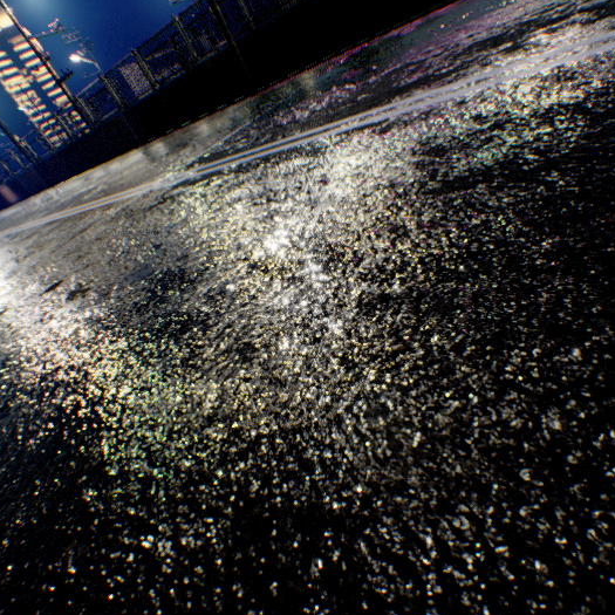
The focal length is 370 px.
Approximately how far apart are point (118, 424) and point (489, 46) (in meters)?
3.83

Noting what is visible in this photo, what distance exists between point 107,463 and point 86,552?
241 mm

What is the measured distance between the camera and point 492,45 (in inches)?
122

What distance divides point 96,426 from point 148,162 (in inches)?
337

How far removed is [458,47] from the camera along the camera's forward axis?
144 inches

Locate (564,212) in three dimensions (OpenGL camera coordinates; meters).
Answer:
(0.72, 0.27, -1.03)

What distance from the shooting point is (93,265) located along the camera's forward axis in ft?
9.61

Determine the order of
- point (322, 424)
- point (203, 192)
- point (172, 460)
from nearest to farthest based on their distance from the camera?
point (322, 424), point (172, 460), point (203, 192)

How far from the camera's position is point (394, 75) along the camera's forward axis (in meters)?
3.93

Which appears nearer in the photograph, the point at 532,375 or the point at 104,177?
the point at 532,375

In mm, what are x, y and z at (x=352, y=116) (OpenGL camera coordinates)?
(386, 1632, -3218)

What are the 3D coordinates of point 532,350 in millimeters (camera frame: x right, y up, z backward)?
(454, -87, -739)

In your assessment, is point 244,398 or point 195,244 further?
point 195,244

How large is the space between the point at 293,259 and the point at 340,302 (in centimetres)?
45

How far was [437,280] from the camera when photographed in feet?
3.40

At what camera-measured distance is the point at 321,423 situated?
2.71ft

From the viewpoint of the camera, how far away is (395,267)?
117 cm

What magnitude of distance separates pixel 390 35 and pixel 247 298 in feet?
29.1

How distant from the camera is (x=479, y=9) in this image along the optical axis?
5186 mm

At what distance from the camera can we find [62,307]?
2.38 metres

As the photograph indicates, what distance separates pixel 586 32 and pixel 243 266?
8.44ft

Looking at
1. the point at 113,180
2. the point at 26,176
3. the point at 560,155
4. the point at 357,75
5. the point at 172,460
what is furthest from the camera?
the point at 26,176

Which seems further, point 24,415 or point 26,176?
point 26,176
